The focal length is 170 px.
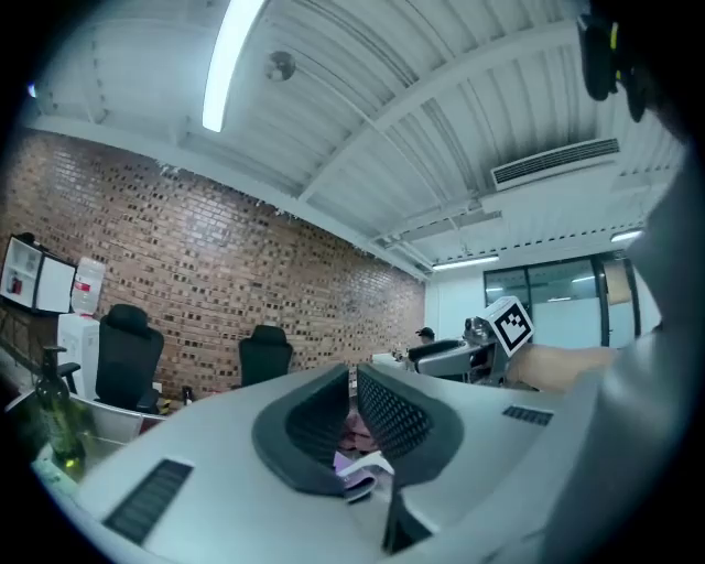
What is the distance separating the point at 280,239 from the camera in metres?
2.336

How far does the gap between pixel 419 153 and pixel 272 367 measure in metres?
3.237

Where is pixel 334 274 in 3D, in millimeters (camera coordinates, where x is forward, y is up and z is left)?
(2926, 26, 446)

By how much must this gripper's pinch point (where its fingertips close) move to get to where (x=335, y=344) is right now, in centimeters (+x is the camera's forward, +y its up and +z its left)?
(263.2, -111.7, 42.4)

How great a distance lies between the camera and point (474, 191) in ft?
6.923

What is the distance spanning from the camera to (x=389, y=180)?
2312mm

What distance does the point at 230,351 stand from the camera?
1674mm

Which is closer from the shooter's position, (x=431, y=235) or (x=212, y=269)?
(x=212, y=269)

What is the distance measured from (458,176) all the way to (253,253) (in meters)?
3.093

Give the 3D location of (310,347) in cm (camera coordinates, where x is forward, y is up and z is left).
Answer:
(241.9, -110.5, 76.6)

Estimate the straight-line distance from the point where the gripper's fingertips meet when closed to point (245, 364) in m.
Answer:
2.157

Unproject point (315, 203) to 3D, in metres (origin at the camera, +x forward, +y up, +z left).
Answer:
(2.883, 1.344, 0.809)

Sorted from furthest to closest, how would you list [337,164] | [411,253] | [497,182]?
[411,253], [337,164], [497,182]

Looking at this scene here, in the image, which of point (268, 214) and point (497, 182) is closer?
point (497, 182)

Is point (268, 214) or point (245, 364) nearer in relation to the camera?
point (245, 364)

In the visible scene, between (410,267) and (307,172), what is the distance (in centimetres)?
323.1

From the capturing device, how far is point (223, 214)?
1818mm

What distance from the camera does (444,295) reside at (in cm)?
444.6

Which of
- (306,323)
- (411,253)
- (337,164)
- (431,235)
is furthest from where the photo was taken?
(411,253)

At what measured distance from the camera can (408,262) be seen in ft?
14.257

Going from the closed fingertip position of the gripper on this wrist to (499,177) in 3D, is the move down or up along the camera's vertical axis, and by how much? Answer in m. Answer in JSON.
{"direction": "up", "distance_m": 1.194}

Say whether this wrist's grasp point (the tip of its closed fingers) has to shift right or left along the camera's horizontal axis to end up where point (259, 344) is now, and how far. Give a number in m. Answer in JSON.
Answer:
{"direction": "left", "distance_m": 1.192}

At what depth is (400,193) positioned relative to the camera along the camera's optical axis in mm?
2532

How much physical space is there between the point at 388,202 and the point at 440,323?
3.540 m

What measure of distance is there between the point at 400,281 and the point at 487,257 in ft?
7.179

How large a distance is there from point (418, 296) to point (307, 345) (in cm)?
348.7

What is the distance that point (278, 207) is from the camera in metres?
2.345
